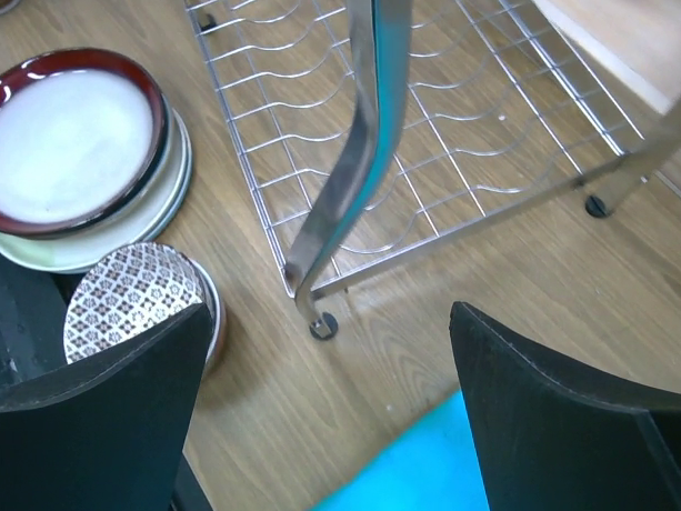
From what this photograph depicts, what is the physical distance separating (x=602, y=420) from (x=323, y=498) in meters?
0.32

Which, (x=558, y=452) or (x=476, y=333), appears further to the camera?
(x=476, y=333)

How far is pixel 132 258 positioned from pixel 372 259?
19.4 centimetres

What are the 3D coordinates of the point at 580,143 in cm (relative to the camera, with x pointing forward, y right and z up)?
(39.8, 22.2, 10.3)

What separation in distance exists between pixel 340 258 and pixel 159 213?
171 millimetres

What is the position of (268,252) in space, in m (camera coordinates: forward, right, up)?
(0.400, -0.066, 0.003)

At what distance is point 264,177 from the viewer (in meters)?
0.43

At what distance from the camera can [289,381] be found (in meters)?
0.36

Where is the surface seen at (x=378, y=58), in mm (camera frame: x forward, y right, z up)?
(114, 10, 52)

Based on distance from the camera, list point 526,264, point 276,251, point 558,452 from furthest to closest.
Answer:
point 276,251 → point 526,264 → point 558,452

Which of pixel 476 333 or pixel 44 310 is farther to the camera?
pixel 44 310

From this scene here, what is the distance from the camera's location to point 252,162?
435 mm

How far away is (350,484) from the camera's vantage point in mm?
299

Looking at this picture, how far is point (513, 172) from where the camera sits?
0.40 m

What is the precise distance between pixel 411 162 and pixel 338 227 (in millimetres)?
249

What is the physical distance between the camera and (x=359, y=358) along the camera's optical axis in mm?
358

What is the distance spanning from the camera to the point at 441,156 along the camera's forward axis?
1.347ft

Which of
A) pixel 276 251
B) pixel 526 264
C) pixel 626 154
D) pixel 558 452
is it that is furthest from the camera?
pixel 276 251

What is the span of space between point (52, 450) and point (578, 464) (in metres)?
0.08

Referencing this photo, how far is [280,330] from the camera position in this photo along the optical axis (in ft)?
1.23

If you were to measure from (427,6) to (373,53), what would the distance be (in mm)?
434

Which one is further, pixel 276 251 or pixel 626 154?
pixel 276 251

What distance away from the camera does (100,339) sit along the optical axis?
33.4 cm
